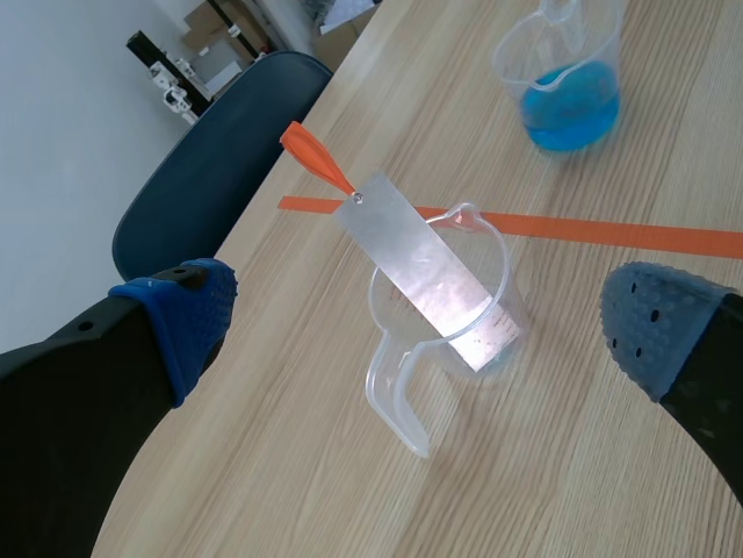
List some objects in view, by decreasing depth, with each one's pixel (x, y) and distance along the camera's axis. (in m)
cardboard box: [207, 28]; 2.656 m
dark blue chair: [187, 208]; 0.659 m
clear plastic measuring cup: [558, 63]; 0.396 m
blue liquid: [584, 106]; 0.349 m
orange tape strip: [719, 243]; 0.287 m
clear plastic measuring cup: [480, 350]; 0.272 m

